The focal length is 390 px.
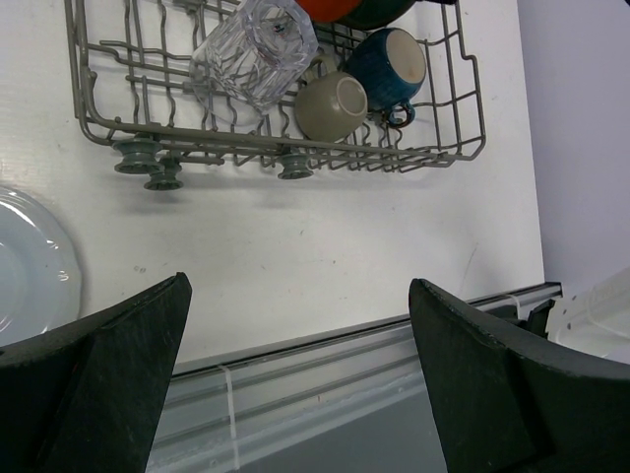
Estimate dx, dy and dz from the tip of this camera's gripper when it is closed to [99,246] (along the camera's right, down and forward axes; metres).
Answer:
(-0.163, -0.011, 0.153)

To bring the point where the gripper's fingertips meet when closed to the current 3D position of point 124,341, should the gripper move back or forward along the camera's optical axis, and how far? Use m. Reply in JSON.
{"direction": "back", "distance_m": 0.050}

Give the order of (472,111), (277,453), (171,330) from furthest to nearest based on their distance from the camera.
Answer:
1. (472,111)
2. (277,453)
3. (171,330)

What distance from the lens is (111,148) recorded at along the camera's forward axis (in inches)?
12.27

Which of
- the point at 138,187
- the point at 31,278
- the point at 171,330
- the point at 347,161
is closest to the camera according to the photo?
the point at 171,330

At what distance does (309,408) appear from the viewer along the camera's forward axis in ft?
1.314

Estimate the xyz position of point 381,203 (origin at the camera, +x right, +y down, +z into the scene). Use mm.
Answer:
(85, -45, 486)

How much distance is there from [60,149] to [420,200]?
16.41 inches

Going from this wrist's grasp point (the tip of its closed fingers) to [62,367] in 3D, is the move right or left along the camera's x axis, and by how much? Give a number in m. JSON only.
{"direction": "left", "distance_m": 0.044}

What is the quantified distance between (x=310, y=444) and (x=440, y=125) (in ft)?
1.509

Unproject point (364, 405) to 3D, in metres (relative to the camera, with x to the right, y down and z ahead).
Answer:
(0.059, 0.192, 0.443)

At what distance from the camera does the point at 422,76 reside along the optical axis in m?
0.435

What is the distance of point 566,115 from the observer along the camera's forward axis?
727mm

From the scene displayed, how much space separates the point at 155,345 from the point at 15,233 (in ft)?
0.744

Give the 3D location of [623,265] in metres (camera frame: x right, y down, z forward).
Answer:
(0.545, 0.047, 0.670)

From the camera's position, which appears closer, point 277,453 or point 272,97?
point 272,97

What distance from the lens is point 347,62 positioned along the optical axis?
0.443m

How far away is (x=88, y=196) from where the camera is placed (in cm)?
30.0

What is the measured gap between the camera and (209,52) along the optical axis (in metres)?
0.312

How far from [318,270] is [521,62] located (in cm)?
62.8

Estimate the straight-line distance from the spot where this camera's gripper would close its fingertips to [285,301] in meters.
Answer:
0.252

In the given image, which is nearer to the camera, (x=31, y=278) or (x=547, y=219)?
(x=31, y=278)

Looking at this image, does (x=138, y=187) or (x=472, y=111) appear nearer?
(x=138, y=187)

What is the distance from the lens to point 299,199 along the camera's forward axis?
415mm

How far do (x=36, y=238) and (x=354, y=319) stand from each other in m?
0.315

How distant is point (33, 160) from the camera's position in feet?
0.922

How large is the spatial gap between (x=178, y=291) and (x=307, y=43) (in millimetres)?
246
